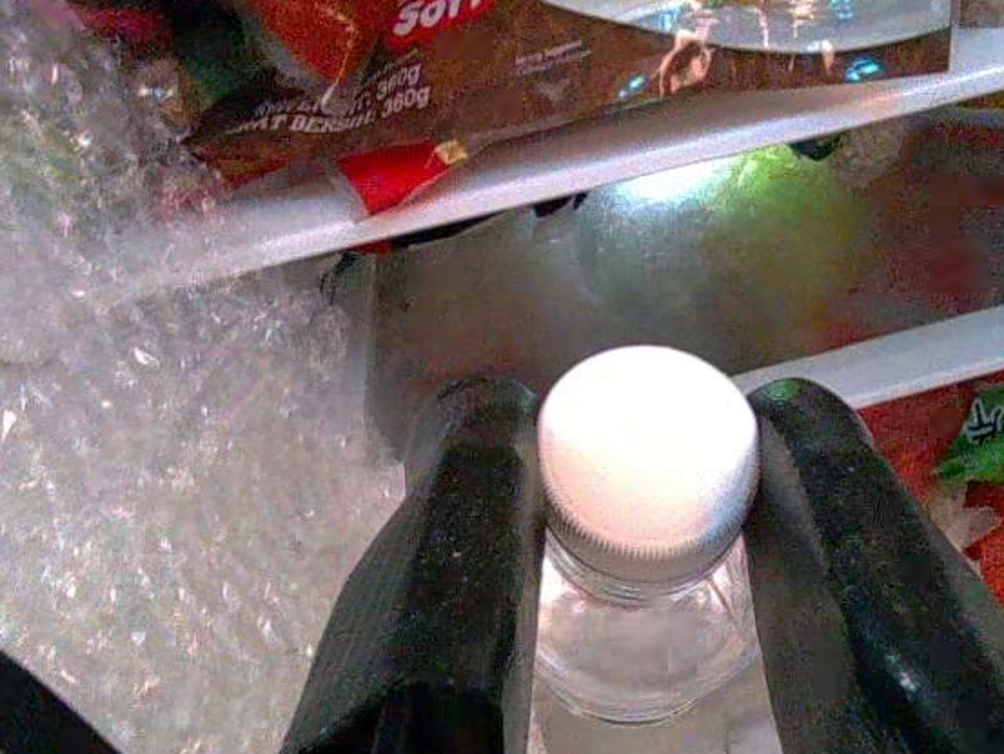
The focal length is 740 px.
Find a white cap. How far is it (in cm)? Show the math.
Pixel: (647, 433)
Edges: (647, 346), (647, 582)
Apparent size = 582 − 346 = 236 px
Physical size ≈ 3.0 cm
Depth = focal length × physical size ÷ apparent size = 740 × 3.0 ÷ 236 = 9.4 cm
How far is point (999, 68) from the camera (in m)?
0.197
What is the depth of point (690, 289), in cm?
39.8
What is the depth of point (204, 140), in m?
0.185
